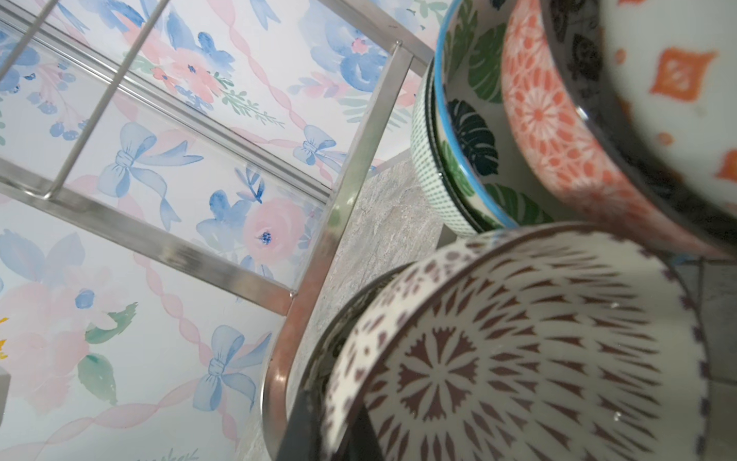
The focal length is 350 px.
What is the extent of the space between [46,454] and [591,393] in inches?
28.99

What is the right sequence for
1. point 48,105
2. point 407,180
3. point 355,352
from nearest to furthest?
1. point 355,352
2. point 407,180
3. point 48,105

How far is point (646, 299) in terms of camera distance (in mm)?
107

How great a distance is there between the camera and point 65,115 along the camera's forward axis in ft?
1.841

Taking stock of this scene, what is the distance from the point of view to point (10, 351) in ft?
1.598

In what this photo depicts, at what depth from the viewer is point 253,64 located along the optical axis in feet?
1.606

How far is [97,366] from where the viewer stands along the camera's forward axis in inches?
21.51

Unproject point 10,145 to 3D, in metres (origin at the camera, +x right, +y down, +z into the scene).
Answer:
(-0.608, -0.135, 0.515)

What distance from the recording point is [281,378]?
161mm

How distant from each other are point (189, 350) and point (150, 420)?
118 mm

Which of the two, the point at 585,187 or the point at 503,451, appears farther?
the point at 503,451

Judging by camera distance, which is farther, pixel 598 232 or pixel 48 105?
pixel 48 105

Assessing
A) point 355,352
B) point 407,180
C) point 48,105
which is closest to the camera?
point 355,352

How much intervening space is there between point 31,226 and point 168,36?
37.3cm

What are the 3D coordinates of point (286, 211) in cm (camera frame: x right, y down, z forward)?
(-18.8, -4.2, 75.7)

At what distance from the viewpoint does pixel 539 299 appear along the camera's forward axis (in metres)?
0.119

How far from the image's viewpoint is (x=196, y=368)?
2.059 ft

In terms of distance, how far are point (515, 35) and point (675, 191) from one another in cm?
5.6

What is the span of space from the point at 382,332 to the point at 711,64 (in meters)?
0.076

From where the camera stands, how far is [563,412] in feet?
0.429

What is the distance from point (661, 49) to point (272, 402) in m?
0.172

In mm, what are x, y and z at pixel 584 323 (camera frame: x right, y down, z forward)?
(68, 27, 120)

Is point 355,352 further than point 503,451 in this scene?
No
